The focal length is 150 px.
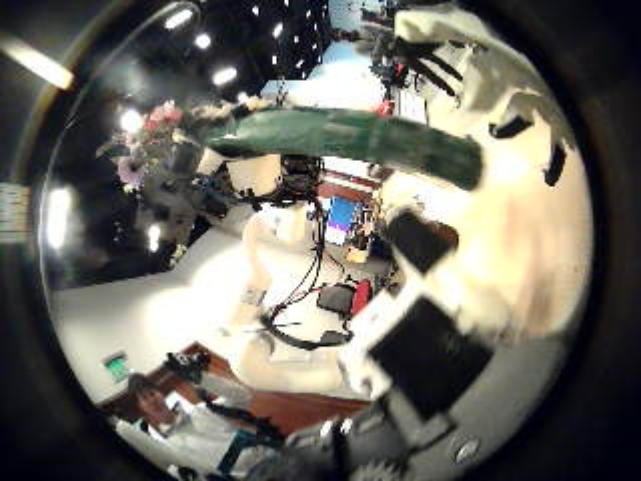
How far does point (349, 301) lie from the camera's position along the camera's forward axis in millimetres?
2133

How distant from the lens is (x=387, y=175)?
11.921ft

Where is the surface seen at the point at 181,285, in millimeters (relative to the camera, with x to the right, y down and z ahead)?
(-2061, 742, 1749)

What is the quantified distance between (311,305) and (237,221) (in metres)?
2.054

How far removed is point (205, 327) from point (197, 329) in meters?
0.107

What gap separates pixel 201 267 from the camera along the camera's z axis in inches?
82.59

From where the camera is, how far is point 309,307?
2.092 m

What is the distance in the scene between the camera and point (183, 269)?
1.968m

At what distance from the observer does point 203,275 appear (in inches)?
78.73

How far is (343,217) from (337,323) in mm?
1488

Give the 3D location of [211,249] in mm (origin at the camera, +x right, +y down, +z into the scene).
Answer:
(-1917, 227, 2421)

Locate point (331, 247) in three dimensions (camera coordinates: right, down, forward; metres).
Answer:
(0.300, 0.204, 2.940)

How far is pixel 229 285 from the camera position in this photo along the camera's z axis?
199.8 centimetres

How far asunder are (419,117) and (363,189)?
8.594 ft

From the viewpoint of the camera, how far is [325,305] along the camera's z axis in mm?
2069

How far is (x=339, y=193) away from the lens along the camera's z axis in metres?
4.323
